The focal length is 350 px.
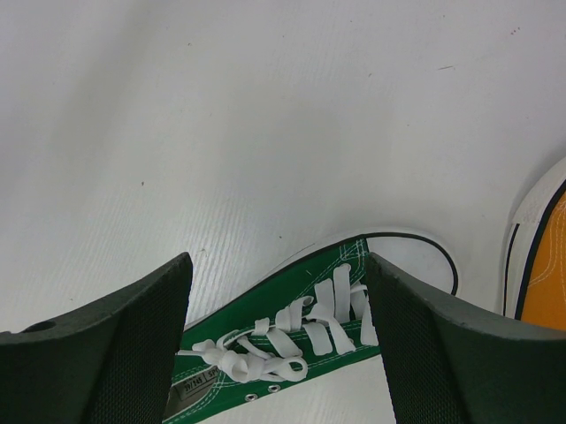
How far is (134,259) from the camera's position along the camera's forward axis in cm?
30.2

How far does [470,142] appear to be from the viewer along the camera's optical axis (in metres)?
0.28

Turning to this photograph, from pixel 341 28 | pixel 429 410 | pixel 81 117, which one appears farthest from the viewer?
pixel 81 117

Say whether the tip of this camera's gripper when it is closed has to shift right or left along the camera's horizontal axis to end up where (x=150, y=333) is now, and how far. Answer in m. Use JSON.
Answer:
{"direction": "left", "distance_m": 0.036}

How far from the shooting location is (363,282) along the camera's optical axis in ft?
0.77

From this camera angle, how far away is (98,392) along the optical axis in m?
0.07

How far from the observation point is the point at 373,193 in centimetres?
28.4

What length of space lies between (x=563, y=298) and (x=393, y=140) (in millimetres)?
161

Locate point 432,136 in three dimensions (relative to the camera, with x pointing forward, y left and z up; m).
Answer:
(0.284, -0.125, 0.063)

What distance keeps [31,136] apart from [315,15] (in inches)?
11.49

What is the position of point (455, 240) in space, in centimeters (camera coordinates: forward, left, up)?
(27.2, -13.8, -2.2)

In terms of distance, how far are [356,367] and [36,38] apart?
43.0cm

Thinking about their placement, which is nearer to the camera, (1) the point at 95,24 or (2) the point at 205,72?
(2) the point at 205,72

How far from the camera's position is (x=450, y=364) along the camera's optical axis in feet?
0.24

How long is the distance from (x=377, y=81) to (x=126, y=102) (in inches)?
9.04

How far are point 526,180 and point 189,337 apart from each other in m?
0.29

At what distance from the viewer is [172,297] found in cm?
12.1

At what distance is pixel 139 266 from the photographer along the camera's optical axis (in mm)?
301

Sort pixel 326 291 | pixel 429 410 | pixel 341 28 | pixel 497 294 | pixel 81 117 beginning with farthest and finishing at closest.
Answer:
1. pixel 81 117
2. pixel 341 28
3. pixel 497 294
4. pixel 326 291
5. pixel 429 410

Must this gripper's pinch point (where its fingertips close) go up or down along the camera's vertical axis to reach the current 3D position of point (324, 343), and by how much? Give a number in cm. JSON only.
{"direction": "down", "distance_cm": 6.1}

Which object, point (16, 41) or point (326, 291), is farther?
point (16, 41)

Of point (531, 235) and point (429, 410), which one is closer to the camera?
point (429, 410)

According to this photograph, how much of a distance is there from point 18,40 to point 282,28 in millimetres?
268

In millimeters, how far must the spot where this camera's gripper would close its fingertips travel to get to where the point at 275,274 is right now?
114

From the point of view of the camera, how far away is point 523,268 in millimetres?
241

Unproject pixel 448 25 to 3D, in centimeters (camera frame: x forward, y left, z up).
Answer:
(29.4, -14.4, 16.1)

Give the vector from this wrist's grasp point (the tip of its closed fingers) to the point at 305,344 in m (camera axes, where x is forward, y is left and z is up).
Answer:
(0.071, -0.017, -0.064)
